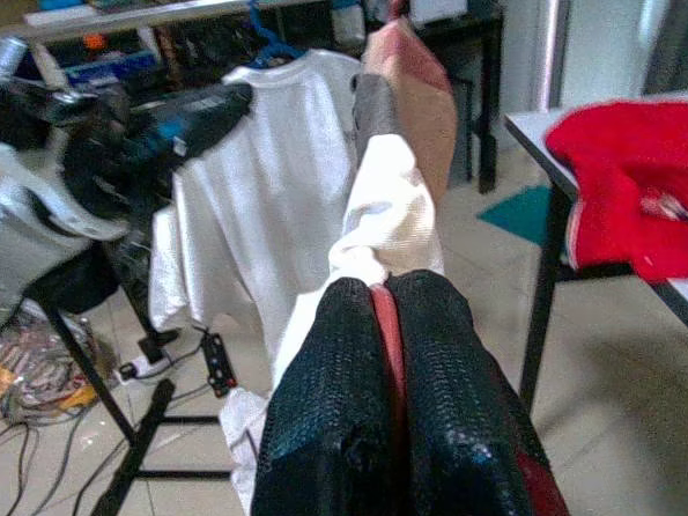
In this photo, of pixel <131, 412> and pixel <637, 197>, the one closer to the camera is pixel <637, 197>.
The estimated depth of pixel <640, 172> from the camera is 15.8 inches.
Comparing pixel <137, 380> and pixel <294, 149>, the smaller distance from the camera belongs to pixel <294, 149>.
